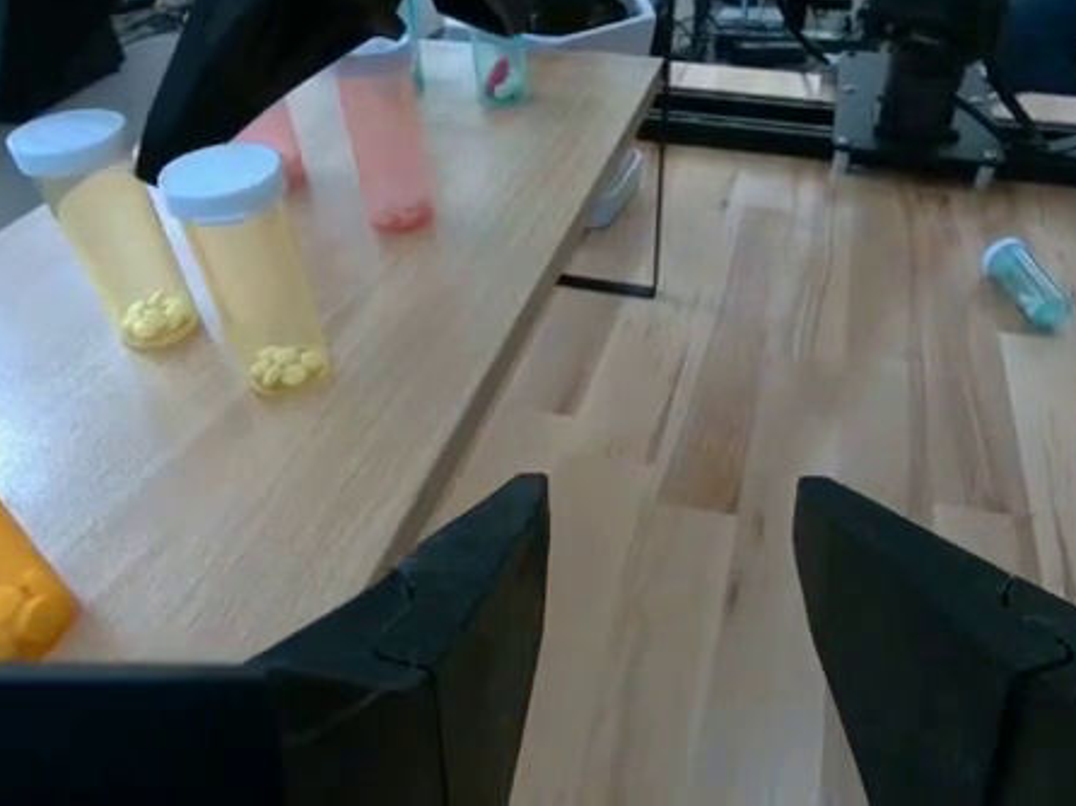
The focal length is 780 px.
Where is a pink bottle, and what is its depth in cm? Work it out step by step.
Location: (382, 117)
Opposite edges: (374, 42), (399, 231)
Apparent span = sqrt((399 - 374)^2 + (231 - 42)^2) = 191 px
Actual span: about 6.0 cm
Depth = focal length * actual span / apparent span = 780 * 6.0 / 191 = 24.5 cm
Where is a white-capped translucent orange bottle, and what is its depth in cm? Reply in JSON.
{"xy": [220, 182], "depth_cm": 17.1}
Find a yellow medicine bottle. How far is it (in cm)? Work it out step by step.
Location: (71, 143)
Opposite edges: (58, 113), (147, 348)
Apparent span = sqrt((147 - 58)^2 + (348 - 113)^2) = 251 px
Actual span: about 6.4 cm
Depth = focal length * actual span / apparent span = 780 * 6.4 / 251 = 19.9 cm
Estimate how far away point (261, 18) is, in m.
0.214
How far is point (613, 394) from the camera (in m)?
0.421
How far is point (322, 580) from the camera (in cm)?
16.1
